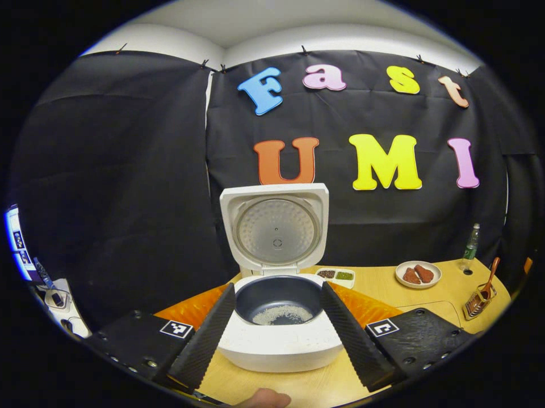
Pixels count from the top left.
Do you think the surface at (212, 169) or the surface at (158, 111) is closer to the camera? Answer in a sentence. The surface at (158, 111) sits closer.
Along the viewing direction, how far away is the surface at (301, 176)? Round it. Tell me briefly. 80 cm, roughly.
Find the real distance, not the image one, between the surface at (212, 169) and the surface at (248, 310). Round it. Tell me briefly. Just about 79 cm.
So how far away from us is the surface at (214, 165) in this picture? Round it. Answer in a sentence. That's 90 cm.
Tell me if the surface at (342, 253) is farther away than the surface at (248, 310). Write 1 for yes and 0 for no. 1
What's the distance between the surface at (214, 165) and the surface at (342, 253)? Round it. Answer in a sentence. That's roughly 81 cm.
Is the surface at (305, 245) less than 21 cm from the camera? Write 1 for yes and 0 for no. 0
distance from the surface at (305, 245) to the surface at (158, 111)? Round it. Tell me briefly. Roughly 90 cm in a straight line.
